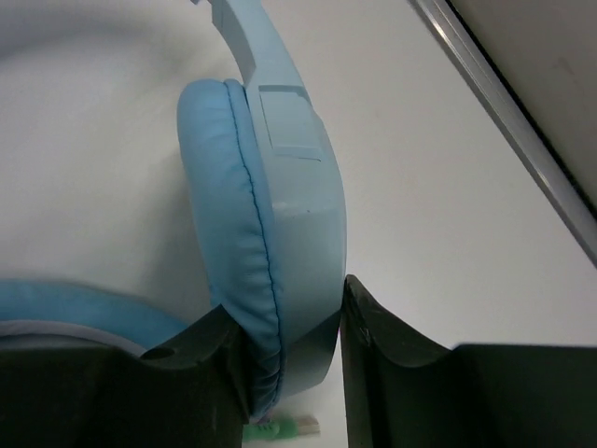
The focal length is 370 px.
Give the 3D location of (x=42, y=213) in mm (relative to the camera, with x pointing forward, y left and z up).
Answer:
(168, 119, 6)

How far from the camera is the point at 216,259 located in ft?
0.31

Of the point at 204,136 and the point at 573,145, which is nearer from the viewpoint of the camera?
the point at 204,136

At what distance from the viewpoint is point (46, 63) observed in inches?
6.65

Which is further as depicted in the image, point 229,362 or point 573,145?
point 573,145

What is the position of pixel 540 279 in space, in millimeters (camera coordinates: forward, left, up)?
(242, -160, -35)

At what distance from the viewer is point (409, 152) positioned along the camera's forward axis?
0.711ft

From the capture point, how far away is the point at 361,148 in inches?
8.22

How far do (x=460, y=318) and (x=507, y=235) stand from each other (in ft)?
0.21

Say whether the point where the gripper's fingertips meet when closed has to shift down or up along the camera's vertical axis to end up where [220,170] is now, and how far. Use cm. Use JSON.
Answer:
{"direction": "up", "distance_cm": 3.7}

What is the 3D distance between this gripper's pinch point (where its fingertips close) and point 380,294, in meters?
0.08

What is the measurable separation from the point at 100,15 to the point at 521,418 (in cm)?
21.8

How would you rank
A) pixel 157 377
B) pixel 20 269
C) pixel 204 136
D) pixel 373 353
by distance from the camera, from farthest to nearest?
pixel 20 269 > pixel 204 136 > pixel 373 353 > pixel 157 377

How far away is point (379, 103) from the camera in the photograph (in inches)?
8.34

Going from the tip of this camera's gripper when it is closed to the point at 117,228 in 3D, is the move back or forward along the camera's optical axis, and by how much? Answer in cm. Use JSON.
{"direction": "forward", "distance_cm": 2.8}

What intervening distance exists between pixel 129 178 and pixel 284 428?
0.15 meters

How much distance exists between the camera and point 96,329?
0.526ft

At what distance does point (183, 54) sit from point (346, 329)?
0.513ft

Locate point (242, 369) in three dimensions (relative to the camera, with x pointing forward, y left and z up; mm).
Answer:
(100, 16, -39)

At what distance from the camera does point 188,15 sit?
185 millimetres

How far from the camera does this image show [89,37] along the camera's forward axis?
17.3cm

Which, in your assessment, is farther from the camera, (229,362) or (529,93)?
(529,93)

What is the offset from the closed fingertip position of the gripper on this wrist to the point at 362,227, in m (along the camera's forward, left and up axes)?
(0.060, -0.037, 0.023)

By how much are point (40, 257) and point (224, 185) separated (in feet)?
0.42

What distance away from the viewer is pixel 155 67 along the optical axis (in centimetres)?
18.1

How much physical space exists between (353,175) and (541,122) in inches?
7.11

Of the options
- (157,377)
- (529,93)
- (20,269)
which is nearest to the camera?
(157,377)
